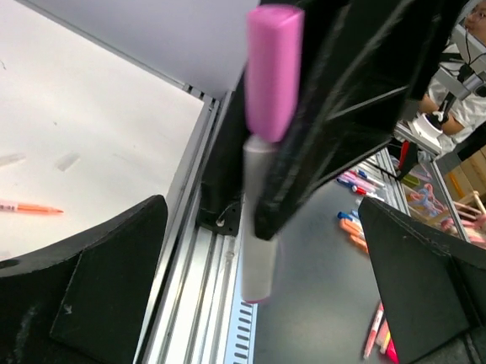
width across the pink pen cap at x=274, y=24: 1.3 cm
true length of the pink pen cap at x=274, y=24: 3.3 cm
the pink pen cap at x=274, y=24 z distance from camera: 6.9 cm
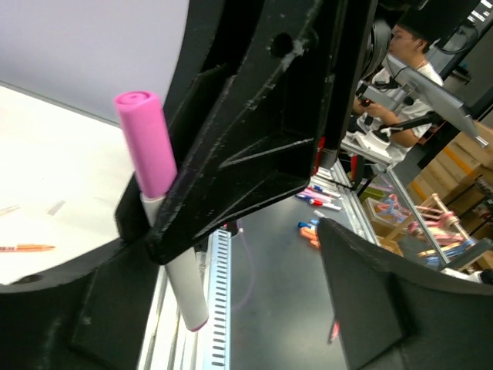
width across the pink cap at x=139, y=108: 1.1 cm
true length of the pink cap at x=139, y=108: 3.1 cm
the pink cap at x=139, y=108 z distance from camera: 7.5 cm
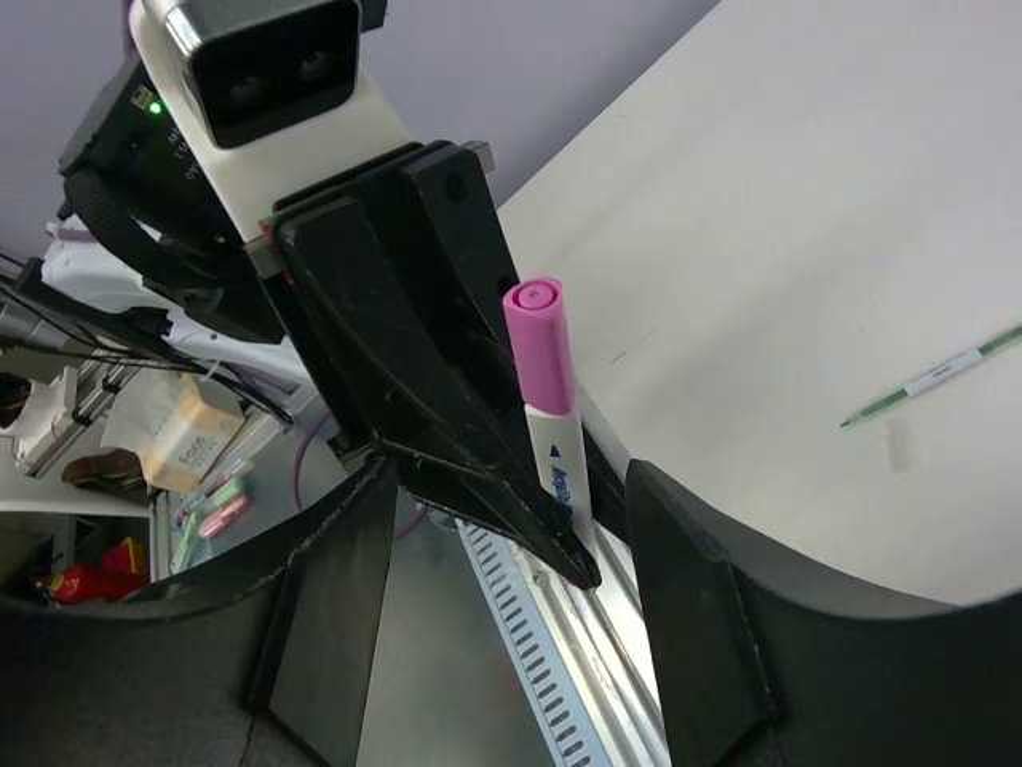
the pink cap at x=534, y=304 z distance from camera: 12.0 cm
